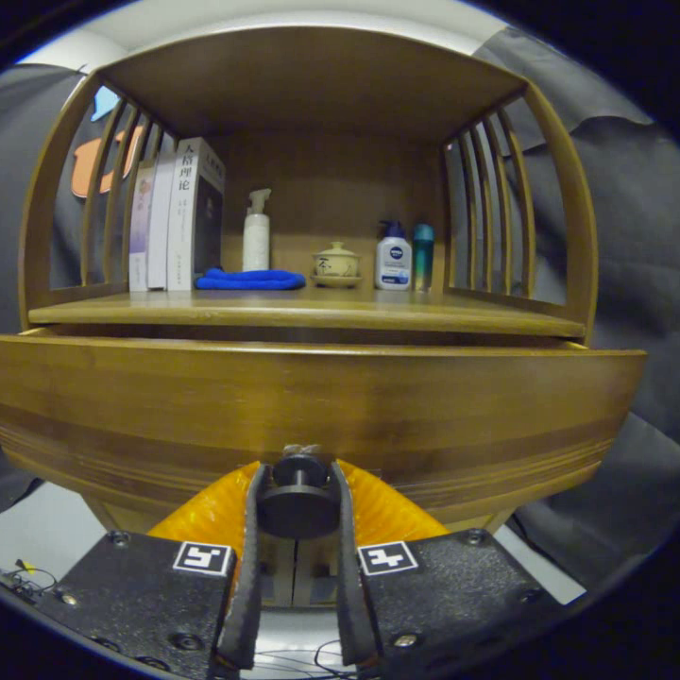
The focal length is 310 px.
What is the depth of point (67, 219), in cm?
71.9
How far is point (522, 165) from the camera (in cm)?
23.5
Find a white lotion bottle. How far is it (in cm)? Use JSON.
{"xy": [254, 220], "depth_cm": 48.1}
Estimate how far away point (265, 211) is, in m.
0.52
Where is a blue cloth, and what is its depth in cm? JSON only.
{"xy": [271, 280], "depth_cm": 40.9}
